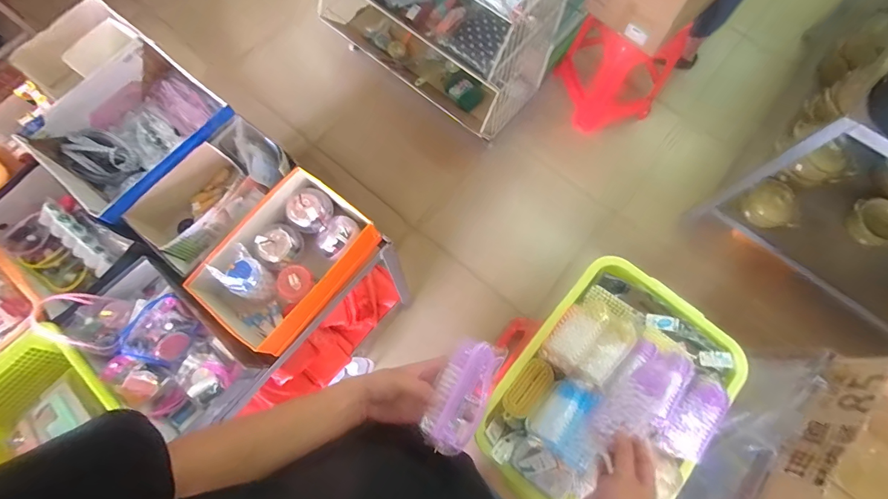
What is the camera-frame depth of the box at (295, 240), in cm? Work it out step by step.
Edges: (346, 199), (225, 330)
Physical size parallel to the image plane ≈ 36.4 cm
Size in pixels = √((346 − 225)² + (330 − 199)²) = 178 px
Focal length ≈ 400 px
Depth = focal length × physical size / size in pixels = 400 × 36.4 / 178 = 81.8 cm
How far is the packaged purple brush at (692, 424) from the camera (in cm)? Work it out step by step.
Edges: (717, 381), (671, 456)
Physical size parallel to the image plane ≈ 15.3 cm
Size in pixels = √((717 − 671)² + (456 − 381)²) = 88 px
Depth = focal length × physical size / size in pixels = 400 × 15.3 / 88 = 69.5 cm
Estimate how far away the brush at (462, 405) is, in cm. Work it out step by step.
Edges: (484, 341), (440, 453)
Physical size parallel to the image plane ≈ 16.1 cm
Size in pixels = √((484 − 440)² + (453 − 341)²) = 120 px
Depth = focal length × physical size / size in pixels = 400 × 16.1 / 120 = 53.7 cm
